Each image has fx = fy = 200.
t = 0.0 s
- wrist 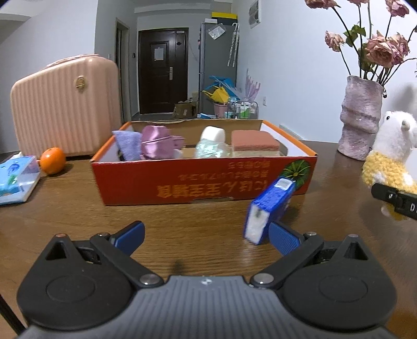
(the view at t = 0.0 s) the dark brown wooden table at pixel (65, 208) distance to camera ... 23.9 cm.
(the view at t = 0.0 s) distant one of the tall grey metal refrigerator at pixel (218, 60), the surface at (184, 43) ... The surface at (184, 43).
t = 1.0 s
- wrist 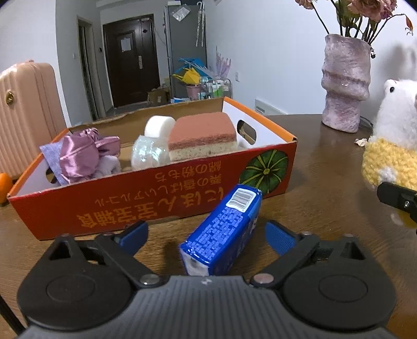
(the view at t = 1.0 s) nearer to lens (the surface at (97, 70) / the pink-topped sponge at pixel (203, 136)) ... The pink-topped sponge at pixel (203, 136).
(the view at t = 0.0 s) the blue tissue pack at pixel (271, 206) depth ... 18.3 cm.
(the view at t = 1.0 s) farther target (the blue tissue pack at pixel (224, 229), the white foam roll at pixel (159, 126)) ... The white foam roll.
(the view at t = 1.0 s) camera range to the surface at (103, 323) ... 3.5 cm.
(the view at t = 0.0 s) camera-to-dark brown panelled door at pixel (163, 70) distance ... 403.9 cm.
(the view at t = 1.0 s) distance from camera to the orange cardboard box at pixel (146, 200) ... 17.3 cm.
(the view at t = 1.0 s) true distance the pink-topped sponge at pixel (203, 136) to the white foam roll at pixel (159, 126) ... 13.2 cm.
